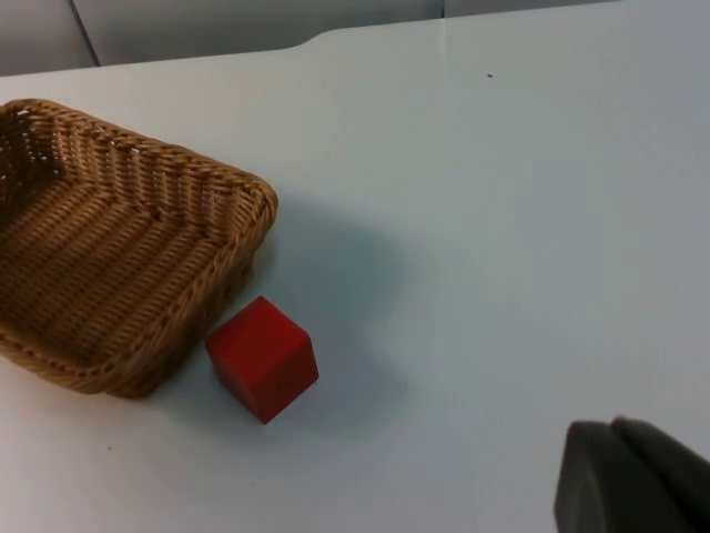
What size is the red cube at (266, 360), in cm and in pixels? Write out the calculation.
True span ≈ 6.7 cm
Edge pixels: (229, 319), (298, 395)
Span in the image = √((298 − 229)² + (395 − 319)²) = 103 px
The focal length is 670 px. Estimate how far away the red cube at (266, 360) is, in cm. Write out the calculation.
Distance = focal length × true span ÷ span in the image = 670 × 6.7 ÷ 103 = 43.6 cm
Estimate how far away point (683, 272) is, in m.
0.491
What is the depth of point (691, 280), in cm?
48.6
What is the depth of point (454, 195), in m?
0.563
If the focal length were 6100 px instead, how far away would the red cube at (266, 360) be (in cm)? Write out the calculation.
Distance = focal length × true span ÷ span in the image = 6100 × 6.7 ÷ 103 = 396.8 cm
